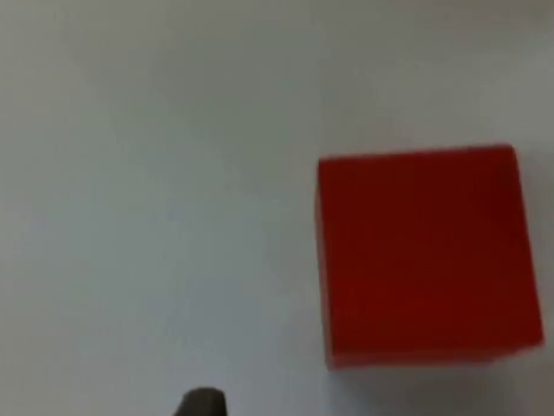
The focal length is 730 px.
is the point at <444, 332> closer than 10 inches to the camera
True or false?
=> true
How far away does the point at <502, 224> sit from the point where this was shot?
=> roughly 6.2 inches
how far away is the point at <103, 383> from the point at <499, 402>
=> roughly 4.5 inches
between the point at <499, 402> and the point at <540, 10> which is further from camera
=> the point at <540, 10>
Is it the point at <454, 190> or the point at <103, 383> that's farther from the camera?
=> the point at <103, 383>
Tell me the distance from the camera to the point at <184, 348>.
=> roughly 8.4 inches
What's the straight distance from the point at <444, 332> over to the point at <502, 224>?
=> roughly 1.1 inches
